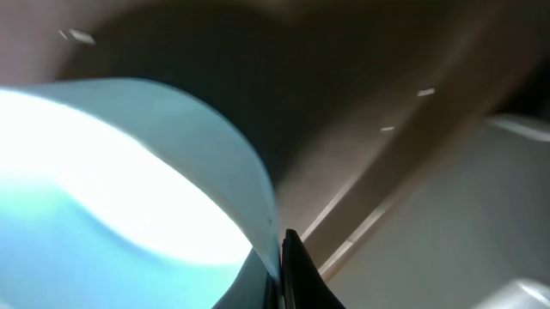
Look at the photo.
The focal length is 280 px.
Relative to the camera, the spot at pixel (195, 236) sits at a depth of 14.4 cm.
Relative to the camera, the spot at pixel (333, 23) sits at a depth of 10.1 cm.
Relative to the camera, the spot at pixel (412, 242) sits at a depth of 12.7 cm.
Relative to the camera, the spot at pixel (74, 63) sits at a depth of 10.6 cm.
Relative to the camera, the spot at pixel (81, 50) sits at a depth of 10.3 cm.
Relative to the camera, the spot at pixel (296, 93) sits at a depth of 11.3 cm.
